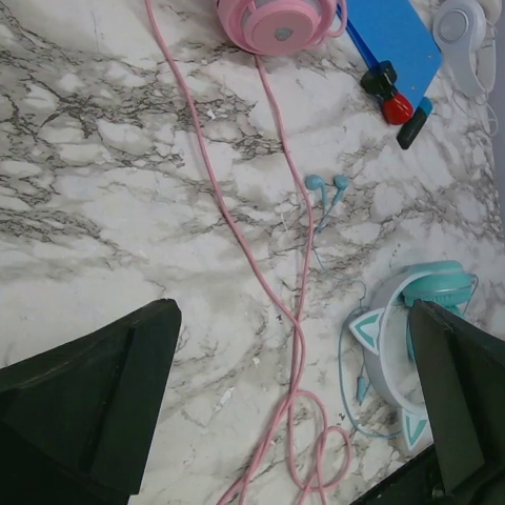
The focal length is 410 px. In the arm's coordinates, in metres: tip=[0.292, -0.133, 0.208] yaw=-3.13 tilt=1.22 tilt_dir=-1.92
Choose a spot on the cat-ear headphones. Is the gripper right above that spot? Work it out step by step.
Cat-ear headphones: at (264, 26)
Spot straight below the gripper: (106, 323)
Gap right in the image: about 0.080 m
Gap up in the image: about 0.245 m
Image right, in the arm's axes = (cos(yaw), sin(yaw)) = (cos(-3.13), sin(-3.13)) = (-1.000, -0.012)
Image up, in the arm's axes = (-sin(yaw), cos(yaw)) = (0.012, -1.000)
Move = gap right * image right + gap up * image up = 0.080 * (-1.000, -0.012) + 0.245 * (0.012, -1.000) = (-0.077, -0.246) m
New position = tip + move = (0.292, -0.133) + (-0.077, -0.246) = (0.215, -0.379) m
Distance to move = sqrt((-0.077)^2 + (-0.246)^2) = 0.258 m
Lined up (within 0.02 m)? 0.258 >= 0.02, so no
